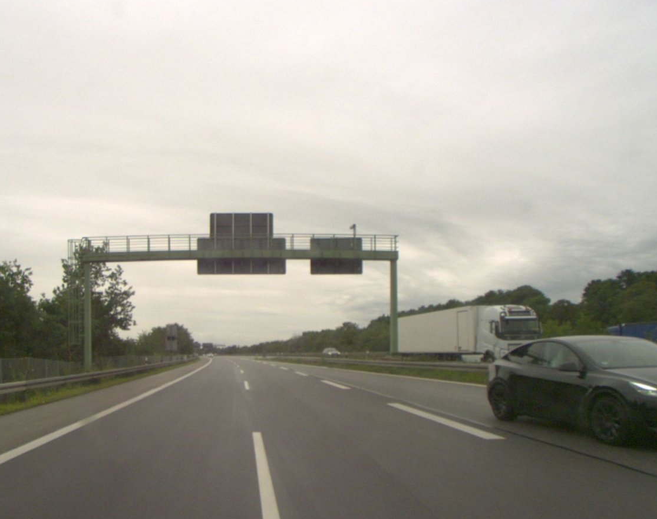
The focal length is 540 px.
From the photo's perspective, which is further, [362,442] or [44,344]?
[44,344]

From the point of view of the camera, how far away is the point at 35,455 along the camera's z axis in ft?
25.8

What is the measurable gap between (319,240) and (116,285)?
67.6 ft

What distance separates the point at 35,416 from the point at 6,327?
62.0 ft

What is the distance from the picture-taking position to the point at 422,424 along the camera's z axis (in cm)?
1125

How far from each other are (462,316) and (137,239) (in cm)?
2177

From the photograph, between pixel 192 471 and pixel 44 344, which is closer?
pixel 192 471

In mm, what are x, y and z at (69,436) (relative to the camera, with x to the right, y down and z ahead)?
(-5246, 3514, 9736)

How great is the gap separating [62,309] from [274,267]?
1440 centimetres

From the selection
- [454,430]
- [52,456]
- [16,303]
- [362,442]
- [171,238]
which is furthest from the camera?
[171,238]

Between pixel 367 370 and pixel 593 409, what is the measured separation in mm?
24896

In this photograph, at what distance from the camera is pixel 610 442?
30.9ft

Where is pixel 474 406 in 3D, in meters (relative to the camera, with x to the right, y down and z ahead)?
(3.05, 3.21, 12.14)

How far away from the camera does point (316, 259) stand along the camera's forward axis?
113 feet

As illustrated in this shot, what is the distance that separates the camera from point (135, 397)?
18.7 metres

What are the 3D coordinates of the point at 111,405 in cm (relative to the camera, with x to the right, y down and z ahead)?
(-709, 464, 1615)

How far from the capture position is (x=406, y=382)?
909 inches

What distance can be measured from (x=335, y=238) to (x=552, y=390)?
24609mm

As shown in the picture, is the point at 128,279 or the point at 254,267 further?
the point at 128,279

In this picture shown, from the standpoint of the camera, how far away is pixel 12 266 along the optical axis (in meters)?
34.7

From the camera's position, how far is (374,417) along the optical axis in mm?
12253

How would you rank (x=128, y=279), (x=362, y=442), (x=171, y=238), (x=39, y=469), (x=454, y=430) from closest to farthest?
(x=39, y=469) → (x=362, y=442) → (x=454, y=430) → (x=171, y=238) → (x=128, y=279)

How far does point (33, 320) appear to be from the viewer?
31.4m
